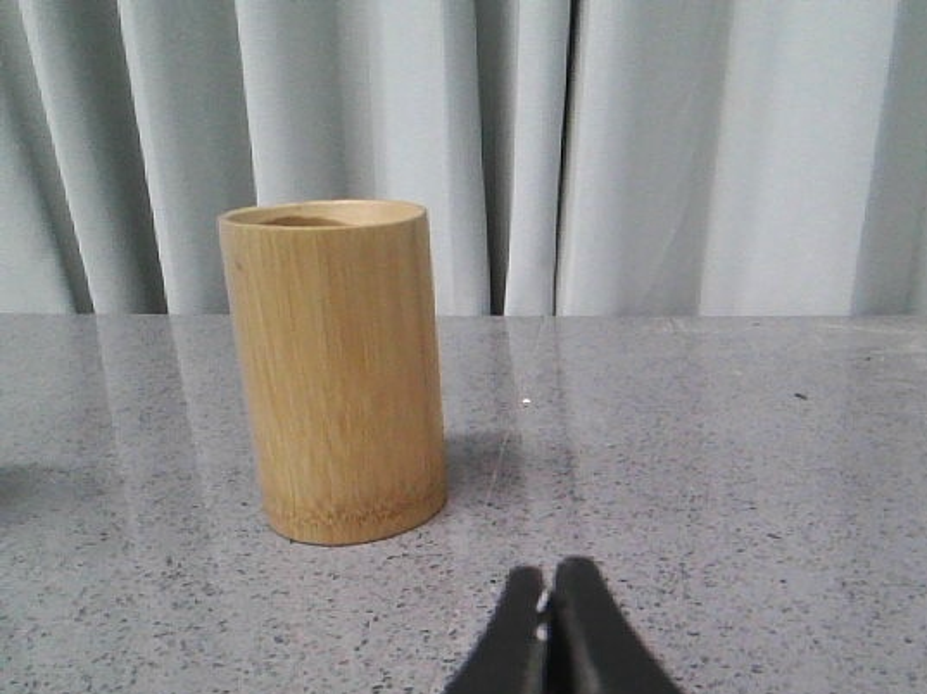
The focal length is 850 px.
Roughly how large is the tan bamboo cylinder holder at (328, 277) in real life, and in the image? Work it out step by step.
Physical size ~ 14.7 cm
Edges: (321, 202), (350, 543)
Size in the image = sqrt((350 - 321)**2 + (543 - 202)**2) = 342 px
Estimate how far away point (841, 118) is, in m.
0.633
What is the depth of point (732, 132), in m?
0.671
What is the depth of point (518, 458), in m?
0.425
